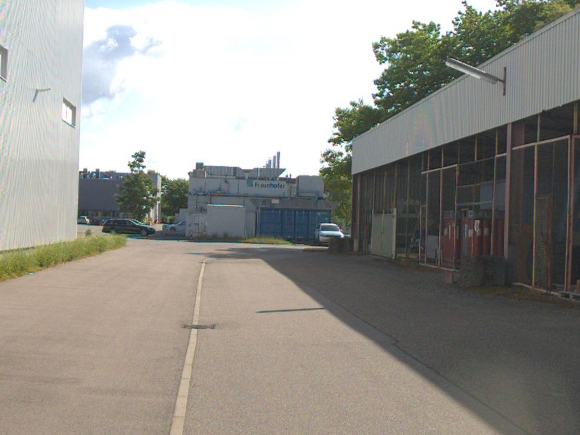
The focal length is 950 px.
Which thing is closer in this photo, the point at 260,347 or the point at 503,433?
the point at 503,433

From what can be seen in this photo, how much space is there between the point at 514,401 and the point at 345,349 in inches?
139

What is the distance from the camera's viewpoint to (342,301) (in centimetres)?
1875

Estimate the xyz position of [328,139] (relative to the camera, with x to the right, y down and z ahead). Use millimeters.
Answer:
(2432, -4744, 61096)

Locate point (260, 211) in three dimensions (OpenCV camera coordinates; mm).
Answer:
(-2426, -431, 78456)

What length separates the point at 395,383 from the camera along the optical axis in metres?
9.11

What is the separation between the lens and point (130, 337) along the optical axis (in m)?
12.7

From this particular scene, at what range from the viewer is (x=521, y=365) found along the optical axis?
10.3m

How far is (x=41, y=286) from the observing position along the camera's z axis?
19863mm

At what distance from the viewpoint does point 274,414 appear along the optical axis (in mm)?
7754

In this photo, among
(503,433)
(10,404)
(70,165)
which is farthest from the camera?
(70,165)

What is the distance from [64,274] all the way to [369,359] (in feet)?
49.2

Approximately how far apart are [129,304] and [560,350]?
837 centimetres

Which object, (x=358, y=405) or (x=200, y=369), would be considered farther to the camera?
(x=200, y=369)

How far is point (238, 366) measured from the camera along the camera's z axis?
1049cm

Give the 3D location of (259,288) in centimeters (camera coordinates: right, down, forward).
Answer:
(-73, 160, 2267)

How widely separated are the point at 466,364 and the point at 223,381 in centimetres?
266

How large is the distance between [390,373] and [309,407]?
1925 mm

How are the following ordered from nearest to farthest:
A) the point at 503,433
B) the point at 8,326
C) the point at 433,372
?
the point at 503,433 → the point at 433,372 → the point at 8,326

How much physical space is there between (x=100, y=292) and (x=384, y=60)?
43.7m

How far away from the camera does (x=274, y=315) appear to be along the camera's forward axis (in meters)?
16.2

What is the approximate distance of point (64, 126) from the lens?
44.0 metres

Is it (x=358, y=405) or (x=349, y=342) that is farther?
(x=349, y=342)
